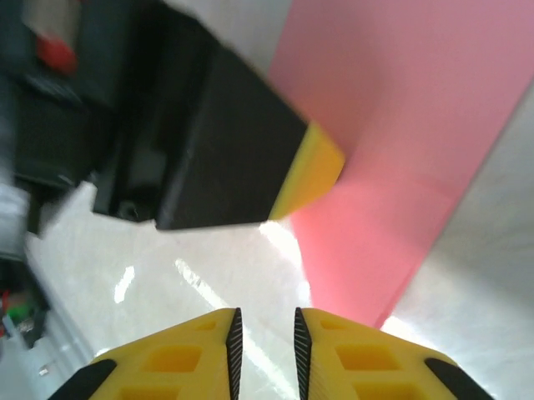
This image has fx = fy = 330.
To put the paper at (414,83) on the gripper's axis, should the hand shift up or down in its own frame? The gripper should go up.
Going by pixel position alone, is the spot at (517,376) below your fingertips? Yes.
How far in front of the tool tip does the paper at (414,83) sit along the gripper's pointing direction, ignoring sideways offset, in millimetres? Around 54 mm forward.
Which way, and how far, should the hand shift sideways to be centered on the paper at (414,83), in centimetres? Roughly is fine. For the paper at (414,83): 5 cm right.
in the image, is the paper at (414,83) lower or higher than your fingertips The paper at (414,83) is higher in the image.
